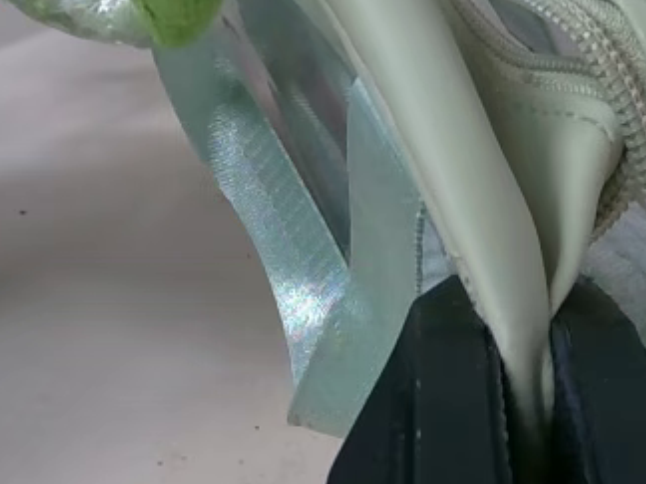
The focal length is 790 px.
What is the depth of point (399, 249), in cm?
11.0
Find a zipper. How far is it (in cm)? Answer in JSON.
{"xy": [611, 70], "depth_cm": 8.0}
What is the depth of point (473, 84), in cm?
8.4
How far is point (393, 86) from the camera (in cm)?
8.1
